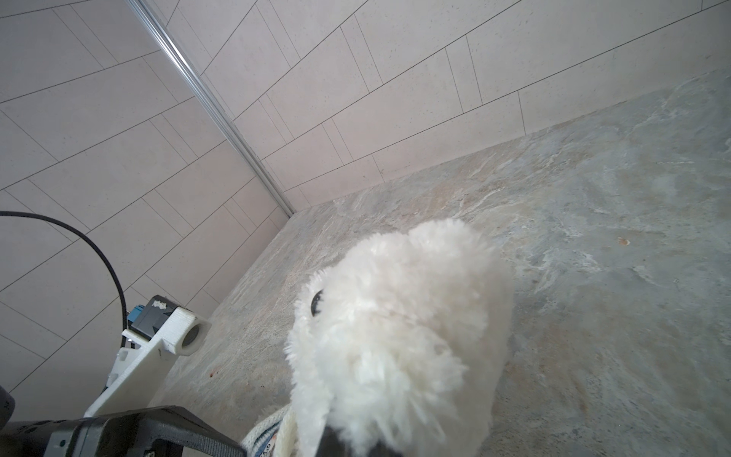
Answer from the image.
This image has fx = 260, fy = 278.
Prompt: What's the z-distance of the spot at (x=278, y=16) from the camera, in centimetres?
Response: Roughly 56.1 centimetres from the viewpoint.

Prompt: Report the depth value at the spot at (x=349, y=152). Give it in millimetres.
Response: I'd estimate 705 millimetres.

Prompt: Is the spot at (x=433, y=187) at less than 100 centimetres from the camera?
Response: yes

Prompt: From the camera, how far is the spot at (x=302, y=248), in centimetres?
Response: 65.8 centimetres or so.

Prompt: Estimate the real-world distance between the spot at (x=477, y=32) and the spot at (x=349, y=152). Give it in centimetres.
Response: Around 35.9 centimetres.

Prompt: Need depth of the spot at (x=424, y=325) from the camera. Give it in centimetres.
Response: Its depth is about 7.5 centimetres.

